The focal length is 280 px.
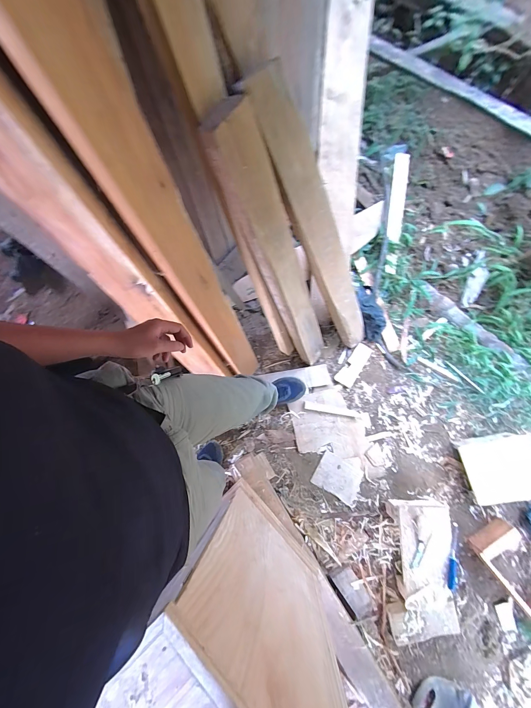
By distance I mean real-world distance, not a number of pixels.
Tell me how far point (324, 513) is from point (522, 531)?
820 mm

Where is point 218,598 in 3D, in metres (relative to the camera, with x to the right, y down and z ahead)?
(-0.089, 0.468, 0.541)

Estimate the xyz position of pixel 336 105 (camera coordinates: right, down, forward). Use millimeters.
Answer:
(310, -1078, 1227)

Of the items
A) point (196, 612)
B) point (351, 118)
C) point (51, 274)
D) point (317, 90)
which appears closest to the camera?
point (196, 612)

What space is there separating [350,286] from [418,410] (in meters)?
0.689

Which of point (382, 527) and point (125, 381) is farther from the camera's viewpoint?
point (382, 527)

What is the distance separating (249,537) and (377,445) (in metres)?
0.740

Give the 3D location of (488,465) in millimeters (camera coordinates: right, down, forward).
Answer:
(944, 472, 1197)

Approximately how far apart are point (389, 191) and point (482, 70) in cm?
50.9

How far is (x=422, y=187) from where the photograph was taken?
4.493 ft

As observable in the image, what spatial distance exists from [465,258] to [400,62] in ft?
2.880

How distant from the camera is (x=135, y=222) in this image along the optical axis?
1.998ft

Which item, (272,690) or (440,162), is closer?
(272,690)

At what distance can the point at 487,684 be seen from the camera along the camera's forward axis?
1258 millimetres

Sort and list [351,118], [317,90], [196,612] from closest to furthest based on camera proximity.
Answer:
1. [196,612]
2. [317,90]
3. [351,118]

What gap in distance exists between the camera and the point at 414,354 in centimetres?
137.5

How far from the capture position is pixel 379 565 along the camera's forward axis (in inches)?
48.31

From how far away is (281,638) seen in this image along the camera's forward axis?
0.618 m

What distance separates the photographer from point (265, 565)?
817 mm

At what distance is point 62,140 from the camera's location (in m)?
0.472

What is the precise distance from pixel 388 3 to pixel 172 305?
1.534 meters

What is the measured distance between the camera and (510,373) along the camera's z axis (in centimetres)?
124.6
